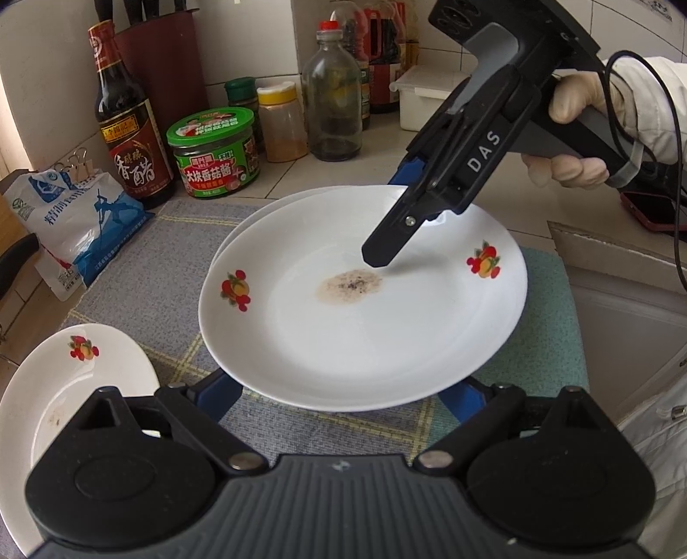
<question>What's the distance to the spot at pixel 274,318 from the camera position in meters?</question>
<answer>0.177</answer>
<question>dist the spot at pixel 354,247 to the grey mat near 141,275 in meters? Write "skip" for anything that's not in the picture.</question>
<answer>0.199</answer>
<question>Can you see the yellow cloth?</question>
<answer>no</answer>
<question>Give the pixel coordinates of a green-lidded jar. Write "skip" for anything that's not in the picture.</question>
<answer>215,154</answer>
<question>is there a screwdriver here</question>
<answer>no</answer>
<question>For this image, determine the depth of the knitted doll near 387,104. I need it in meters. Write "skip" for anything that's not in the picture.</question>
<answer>skip</answer>
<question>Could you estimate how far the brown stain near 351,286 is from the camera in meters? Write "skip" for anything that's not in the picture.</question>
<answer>0.195</answer>
